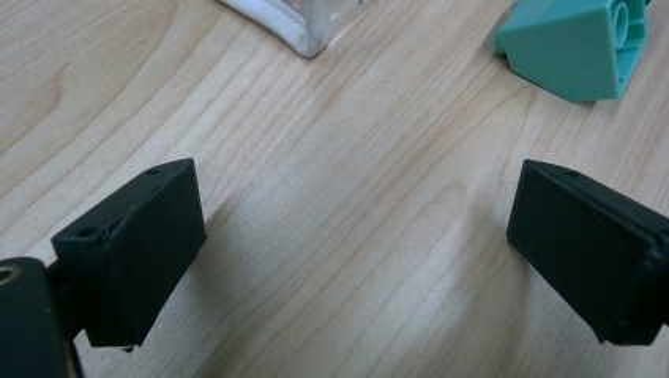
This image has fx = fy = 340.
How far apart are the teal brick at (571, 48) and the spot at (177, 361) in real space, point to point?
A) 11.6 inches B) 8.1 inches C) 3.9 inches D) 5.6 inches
D)
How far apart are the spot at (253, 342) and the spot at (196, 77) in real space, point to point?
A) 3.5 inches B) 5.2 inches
A)
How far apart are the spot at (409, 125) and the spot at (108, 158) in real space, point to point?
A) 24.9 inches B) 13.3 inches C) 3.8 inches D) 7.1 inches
C)
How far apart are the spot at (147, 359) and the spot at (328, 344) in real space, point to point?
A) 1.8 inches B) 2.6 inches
A)
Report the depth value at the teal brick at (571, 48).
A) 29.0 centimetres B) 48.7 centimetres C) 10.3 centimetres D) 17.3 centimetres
C)
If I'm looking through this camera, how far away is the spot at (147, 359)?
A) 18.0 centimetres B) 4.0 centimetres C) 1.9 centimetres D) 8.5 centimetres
D)
